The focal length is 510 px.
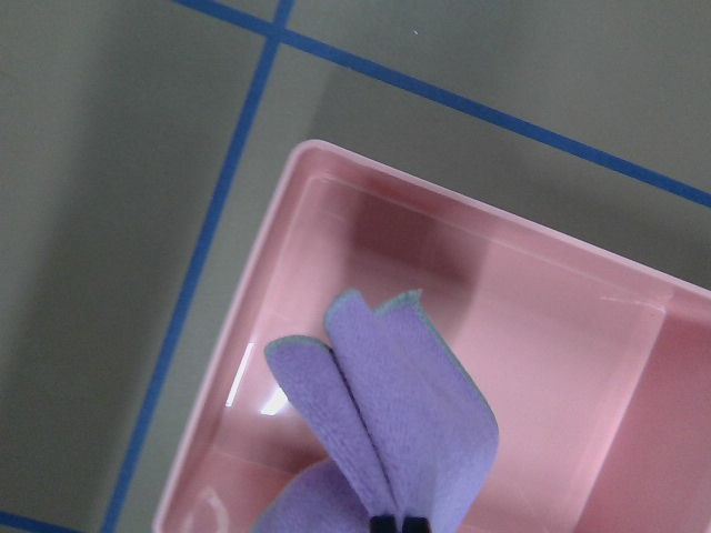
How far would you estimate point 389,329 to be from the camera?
0.221 metres

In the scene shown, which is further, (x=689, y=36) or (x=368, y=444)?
(x=689, y=36)

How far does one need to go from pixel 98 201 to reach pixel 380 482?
0.289 m

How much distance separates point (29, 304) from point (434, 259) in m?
0.294

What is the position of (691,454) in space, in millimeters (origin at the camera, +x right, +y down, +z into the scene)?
(224, 127, 342)

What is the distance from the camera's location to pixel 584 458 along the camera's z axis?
40.8 cm

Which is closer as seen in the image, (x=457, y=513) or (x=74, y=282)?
(x=457, y=513)

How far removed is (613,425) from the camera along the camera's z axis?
406 mm

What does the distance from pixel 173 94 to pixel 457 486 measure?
310 mm

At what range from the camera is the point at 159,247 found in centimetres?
36.9

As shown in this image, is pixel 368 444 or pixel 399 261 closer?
pixel 368 444

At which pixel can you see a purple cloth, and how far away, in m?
[389,422], 0.191 m

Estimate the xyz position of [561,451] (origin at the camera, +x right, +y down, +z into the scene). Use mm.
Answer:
(162, 148, 407)

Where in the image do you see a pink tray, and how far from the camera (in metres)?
[532, 332], 0.395 metres

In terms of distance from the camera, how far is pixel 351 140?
0.371 meters

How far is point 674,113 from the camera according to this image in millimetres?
390

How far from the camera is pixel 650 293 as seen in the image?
1.290 feet

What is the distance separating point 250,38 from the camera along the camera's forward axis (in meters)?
0.359

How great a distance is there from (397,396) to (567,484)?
290 mm
